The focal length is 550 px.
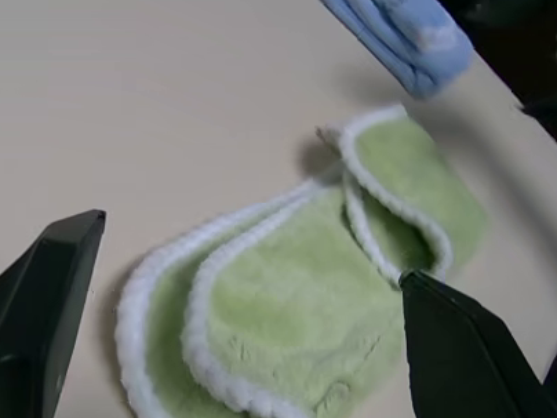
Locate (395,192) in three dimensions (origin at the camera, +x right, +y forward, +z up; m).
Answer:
(0.070, 0.339, 0.010)

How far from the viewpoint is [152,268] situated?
223 mm

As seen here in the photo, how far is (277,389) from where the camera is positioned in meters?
0.195

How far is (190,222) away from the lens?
272mm

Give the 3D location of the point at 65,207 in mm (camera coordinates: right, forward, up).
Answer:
(-94, 234, 1)

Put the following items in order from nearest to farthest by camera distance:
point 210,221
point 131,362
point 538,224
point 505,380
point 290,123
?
point 505,380, point 131,362, point 210,221, point 290,123, point 538,224

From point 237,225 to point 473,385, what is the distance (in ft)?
0.622

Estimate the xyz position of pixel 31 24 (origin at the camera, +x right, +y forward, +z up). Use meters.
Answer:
(-0.134, 0.287, 0.100)

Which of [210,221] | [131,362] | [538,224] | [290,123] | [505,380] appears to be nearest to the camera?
[505,380]

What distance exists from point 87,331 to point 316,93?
27.4 centimetres

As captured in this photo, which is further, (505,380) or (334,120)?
(334,120)

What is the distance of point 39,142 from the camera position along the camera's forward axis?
24.5 centimetres

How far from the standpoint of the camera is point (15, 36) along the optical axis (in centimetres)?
27.5

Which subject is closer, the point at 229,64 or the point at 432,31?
the point at 229,64

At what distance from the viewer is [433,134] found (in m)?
0.502

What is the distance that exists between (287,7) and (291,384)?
1.171 ft

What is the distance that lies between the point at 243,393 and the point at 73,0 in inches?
10.04

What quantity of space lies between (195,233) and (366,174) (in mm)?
123

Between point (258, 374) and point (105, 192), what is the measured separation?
0.373 ft

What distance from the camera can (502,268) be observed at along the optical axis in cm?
43.1

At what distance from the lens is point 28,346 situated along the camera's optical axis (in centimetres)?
7.3

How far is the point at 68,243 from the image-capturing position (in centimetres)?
9.5

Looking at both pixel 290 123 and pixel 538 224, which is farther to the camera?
pixel 538 224
